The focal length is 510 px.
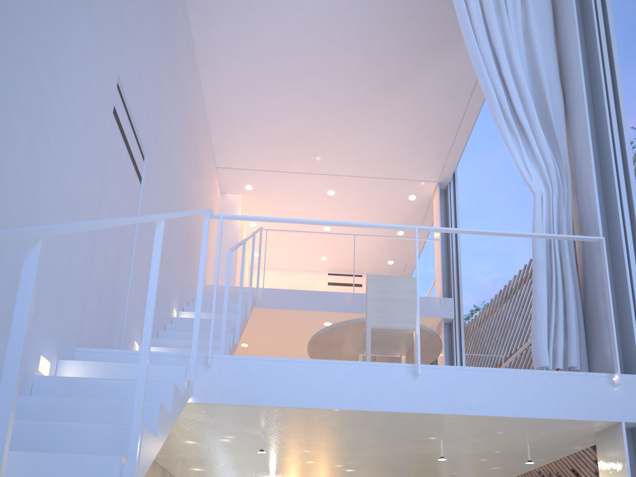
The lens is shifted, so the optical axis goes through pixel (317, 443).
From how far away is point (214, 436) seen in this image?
1990 mm

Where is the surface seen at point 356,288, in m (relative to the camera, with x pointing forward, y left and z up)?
(5.26, -0.40, 1.60)

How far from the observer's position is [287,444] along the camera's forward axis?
2.08m

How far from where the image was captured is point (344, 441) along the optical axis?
2.00 metres

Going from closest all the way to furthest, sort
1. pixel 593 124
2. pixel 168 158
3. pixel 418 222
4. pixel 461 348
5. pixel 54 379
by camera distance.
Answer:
pixel 54 379
pixel 593 124
pixel 168 158
pixel 461 348
pixel 418 222

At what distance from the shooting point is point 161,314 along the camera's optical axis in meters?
2.55

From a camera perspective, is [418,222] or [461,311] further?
[418,222]

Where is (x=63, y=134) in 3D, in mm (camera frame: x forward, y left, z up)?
(1456, 725, 882)

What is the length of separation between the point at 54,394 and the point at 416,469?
1.67 meters

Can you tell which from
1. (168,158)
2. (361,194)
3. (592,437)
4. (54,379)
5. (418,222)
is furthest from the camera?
(418,222)

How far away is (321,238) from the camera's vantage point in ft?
15.6

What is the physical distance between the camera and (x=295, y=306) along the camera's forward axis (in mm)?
3712

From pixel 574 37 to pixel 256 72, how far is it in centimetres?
194

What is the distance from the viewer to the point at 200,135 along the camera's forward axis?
10.9ft

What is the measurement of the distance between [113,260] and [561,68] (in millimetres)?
1995

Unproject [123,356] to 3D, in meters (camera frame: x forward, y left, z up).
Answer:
(1.60, 0.61, 0.28)

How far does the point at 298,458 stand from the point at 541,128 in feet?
5.47

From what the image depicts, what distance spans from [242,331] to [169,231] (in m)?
0.63

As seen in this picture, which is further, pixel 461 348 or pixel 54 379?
pixel 461 348

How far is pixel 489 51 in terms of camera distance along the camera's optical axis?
2.11 metres

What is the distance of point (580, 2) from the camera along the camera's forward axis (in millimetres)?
2153

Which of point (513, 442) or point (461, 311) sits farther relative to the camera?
point (461, 311)

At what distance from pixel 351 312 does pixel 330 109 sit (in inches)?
52.2
